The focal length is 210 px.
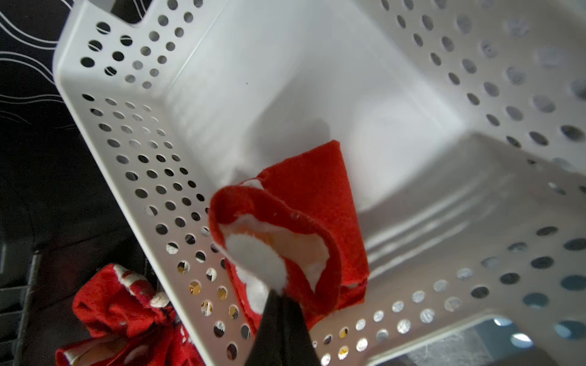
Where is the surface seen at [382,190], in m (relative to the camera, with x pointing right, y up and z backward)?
(0.074, -0.007, -0.154)

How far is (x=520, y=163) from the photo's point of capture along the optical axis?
11.6 centimetres

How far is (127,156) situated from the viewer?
155 mm

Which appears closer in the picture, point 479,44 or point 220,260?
point 479,44

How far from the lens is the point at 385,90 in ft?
0.486

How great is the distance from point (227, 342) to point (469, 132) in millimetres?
196

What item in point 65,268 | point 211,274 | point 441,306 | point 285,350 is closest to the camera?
point 285,350

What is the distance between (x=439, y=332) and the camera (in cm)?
10.5

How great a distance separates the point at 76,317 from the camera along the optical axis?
23.2 centimetres

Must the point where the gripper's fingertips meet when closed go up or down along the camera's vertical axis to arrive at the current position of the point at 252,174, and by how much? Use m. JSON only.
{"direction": "up", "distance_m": 0.055}

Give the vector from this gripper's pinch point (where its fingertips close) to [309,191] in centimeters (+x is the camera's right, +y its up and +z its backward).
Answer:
(1.8, 4.3, -6.0)

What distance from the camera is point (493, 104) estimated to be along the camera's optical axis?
105 mm

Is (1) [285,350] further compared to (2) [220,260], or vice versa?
(2) [220,260]

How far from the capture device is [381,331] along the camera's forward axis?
129 mm

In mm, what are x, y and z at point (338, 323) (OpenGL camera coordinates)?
(41, -101, -155)

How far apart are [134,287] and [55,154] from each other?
0.526 ft

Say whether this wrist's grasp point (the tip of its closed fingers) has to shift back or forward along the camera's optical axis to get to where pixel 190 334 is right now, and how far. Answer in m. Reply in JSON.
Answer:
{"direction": "forward", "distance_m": 0.025}

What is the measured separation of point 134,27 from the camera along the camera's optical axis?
0.532 ft

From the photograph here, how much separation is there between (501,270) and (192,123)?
0.254 metres

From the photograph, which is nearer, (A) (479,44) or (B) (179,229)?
(A) (479,44)

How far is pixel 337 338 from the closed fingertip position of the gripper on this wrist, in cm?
8.2

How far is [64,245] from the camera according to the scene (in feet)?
0.584

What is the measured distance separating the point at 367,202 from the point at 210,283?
128 mm

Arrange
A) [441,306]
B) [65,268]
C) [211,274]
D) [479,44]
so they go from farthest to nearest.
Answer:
1. [65,268]
2. [211,274]
3. [441,306]
4. [479,44]

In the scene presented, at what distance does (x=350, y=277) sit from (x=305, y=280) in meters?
0.073

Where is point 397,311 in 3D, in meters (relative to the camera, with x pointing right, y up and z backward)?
(0.073, -0.080, -0.133)

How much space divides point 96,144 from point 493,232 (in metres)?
0.268
